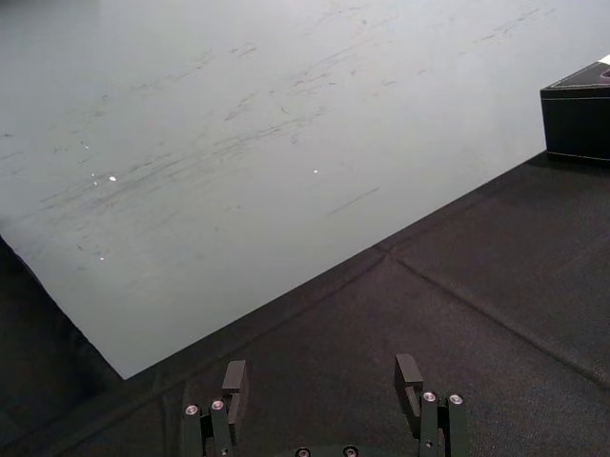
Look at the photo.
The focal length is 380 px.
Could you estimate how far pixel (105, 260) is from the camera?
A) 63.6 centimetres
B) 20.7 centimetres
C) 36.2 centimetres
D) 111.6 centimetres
A
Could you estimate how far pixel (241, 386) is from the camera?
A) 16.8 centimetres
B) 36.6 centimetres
A
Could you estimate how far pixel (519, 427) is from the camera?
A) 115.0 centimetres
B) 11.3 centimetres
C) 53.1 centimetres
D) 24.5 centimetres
D
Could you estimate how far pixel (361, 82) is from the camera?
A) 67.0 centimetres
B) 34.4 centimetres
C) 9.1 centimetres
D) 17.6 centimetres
A
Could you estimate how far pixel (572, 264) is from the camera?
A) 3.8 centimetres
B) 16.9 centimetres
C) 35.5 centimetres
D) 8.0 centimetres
C
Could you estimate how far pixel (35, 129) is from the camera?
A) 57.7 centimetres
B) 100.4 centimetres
A
